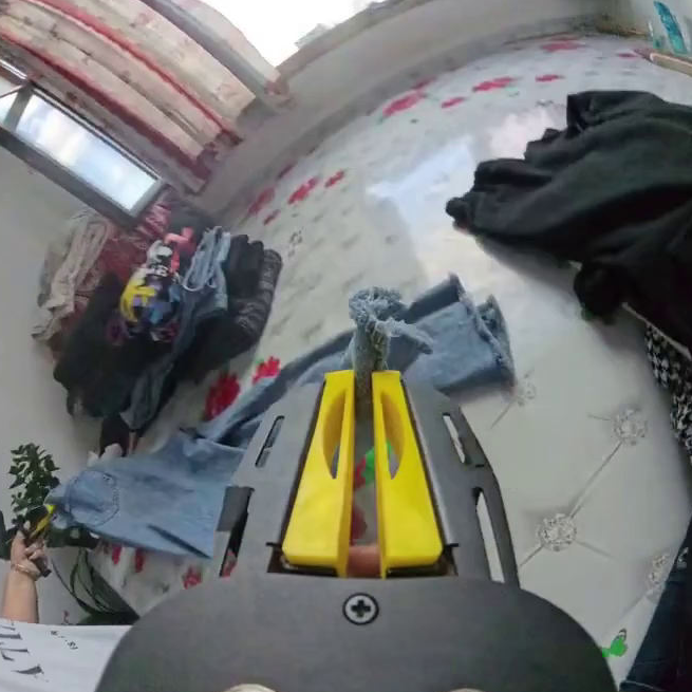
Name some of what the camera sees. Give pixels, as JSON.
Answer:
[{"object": "jeans", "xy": [190, 475]}]

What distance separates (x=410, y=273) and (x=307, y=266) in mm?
315

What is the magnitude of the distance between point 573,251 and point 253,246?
0.730m

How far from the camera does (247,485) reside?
0.070 m

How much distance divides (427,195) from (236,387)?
23.82 inches

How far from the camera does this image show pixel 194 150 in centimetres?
137.5

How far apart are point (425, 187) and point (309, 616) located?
0.727 meters

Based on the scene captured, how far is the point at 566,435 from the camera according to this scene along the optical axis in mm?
248

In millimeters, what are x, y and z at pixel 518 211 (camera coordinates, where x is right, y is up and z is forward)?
(243, 198, 365)

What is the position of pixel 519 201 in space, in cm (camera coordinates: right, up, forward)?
(25.8, 22.5, 38.0)

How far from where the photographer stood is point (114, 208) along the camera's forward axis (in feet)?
4.236

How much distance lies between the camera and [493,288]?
15.28 inches

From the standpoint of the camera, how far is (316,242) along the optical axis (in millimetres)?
769

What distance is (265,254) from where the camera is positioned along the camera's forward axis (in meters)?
0.789

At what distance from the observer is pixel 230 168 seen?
1.515m

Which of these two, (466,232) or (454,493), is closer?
(454,493)

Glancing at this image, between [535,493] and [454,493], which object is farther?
[535,493]
